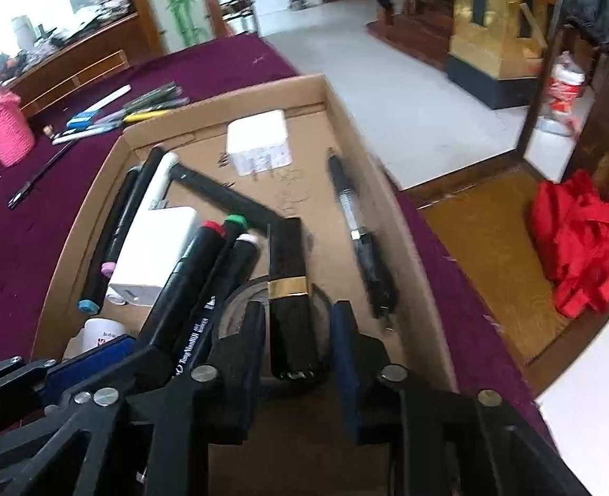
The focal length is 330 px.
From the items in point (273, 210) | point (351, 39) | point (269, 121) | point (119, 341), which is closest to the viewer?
point (119, 341)

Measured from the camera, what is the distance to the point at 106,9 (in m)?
0.776

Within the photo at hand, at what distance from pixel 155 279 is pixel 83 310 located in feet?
0.259

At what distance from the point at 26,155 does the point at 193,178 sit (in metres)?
0.445

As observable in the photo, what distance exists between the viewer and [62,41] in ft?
2.476

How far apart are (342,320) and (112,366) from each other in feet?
0.308

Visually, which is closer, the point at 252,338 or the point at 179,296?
the point at 252,338

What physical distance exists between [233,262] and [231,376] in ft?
0.325

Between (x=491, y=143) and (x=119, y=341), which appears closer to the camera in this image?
(x=119, y=341)

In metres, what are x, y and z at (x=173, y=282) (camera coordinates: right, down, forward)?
(-0.066, 0.018, 0.153)

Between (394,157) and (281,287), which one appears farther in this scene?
(394,157)

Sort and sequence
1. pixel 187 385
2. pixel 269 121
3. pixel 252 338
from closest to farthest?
pixel 187 385
pixel 252 338
pixel 269 121

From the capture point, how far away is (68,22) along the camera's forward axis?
2.574 ft

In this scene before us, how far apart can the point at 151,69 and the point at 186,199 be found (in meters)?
0.447

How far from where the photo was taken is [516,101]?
5.226ft

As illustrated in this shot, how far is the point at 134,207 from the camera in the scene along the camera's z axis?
0.229 meters

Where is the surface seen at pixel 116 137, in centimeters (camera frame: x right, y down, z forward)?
(-24.5, -14.2, 35.4)

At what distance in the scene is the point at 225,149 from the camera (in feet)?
0.889

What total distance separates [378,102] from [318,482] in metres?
1.941

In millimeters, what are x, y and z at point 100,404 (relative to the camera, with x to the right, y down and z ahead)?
(-50, 40, 62)

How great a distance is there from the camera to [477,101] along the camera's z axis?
5.572ft

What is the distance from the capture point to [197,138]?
28.7 centimetres

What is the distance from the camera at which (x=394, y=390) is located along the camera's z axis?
7.5cm
